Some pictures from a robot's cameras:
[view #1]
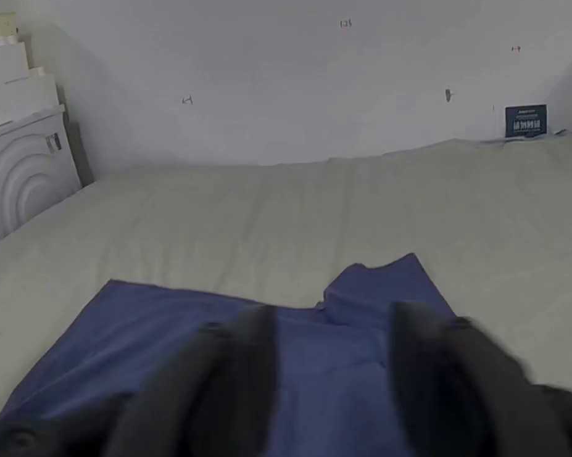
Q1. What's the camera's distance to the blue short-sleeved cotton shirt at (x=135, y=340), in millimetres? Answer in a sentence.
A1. Along the camera's viewing axis, the blue short-sleeved cotton shirt at (x=135, y=340) is 525 mm out.

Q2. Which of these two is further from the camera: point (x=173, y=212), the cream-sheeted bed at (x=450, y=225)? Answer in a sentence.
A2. Looking at point (x=173, y=212) and the cream-sheeted bed at (x=450, y=225), the one further back is point (x=173, y=212).

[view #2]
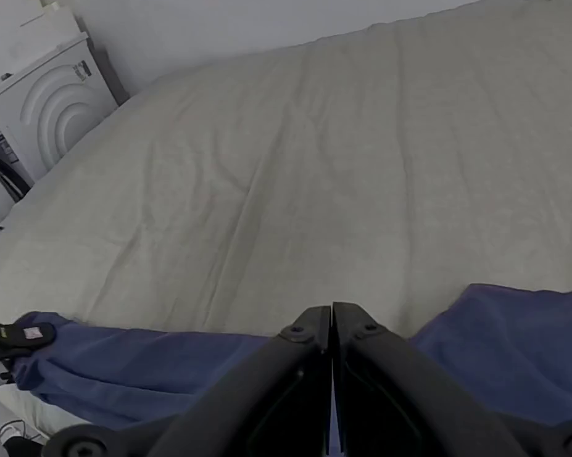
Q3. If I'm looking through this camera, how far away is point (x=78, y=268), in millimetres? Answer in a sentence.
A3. Along the camera's viewing axis, point (x=78, y=268) is 540 mm out.

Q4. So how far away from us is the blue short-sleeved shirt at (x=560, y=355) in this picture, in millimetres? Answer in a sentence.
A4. The blue short-sleeved shirt at (x=560, y=355) appears at a camera distance of 198 mm.

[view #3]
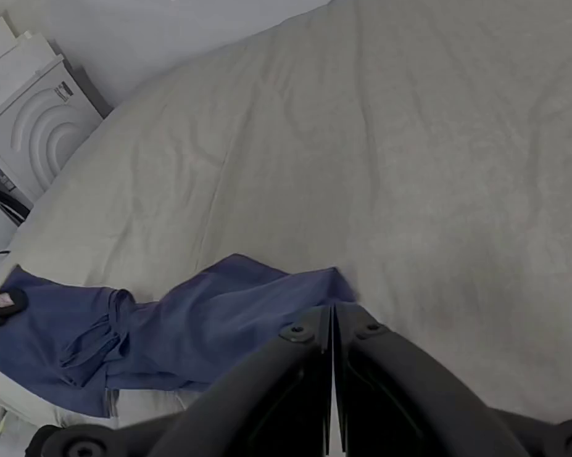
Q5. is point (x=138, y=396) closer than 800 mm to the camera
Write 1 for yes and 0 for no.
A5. 1

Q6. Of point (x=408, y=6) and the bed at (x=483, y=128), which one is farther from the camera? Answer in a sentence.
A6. Between the bed at (x=483, y=128) and point (x=408, y=6), the more distant from the lens is point (x=408, y=6).

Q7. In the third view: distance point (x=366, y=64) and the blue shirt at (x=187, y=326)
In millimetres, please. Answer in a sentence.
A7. Going straight from point (x=366, y=64) to the blue shirt at (x=187, y=326) covers 475 mm.

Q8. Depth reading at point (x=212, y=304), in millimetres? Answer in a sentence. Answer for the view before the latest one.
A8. The camera is separated from point (x=212, y=304) by 393 mm.

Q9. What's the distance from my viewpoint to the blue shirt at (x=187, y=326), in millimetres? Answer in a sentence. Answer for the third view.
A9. Measured from the camera, the blue shirt at (x=187, y=326) is 322 mm away.

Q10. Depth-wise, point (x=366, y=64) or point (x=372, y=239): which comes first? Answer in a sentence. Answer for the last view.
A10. Looking at point (x=366, y=64) and point (x=372, y=239), what sits nearer the lens is point (x=372, y=239).

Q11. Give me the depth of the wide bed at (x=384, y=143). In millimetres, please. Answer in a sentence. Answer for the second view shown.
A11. From the lens, the wide bed at (x=384, y=143) is about 475 mm away.

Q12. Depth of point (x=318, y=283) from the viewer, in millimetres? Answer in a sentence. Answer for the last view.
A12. The camera is separated from point (x=318, y=283) by 294 mm.

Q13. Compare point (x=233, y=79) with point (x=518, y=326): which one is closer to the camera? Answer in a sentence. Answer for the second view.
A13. Comparing how far point (x=233, y=79) and point (x=518, y=326) are from the camera, the nearer is point (x=518, y=326).

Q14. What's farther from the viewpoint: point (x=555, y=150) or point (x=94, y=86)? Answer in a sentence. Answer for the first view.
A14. For point (x=555, y=150) versus point (x=94, y=86), the deeper object is point (x=94, y=86).

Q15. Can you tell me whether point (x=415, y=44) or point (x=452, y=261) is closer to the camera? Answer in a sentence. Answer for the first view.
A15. Of point (x=415, y=44) and point (x=452, y=261), nearest the camera position is point (x=452, y=261).

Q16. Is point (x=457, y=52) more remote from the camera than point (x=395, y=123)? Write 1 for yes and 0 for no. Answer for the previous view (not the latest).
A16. 1

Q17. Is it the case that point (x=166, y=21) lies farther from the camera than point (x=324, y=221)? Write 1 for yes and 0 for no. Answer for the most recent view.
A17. 1

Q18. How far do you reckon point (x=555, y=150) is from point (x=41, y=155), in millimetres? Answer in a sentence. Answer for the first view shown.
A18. distance from point (x=555, y=150) to point (x=41, y=155) is roughly 1878 mm

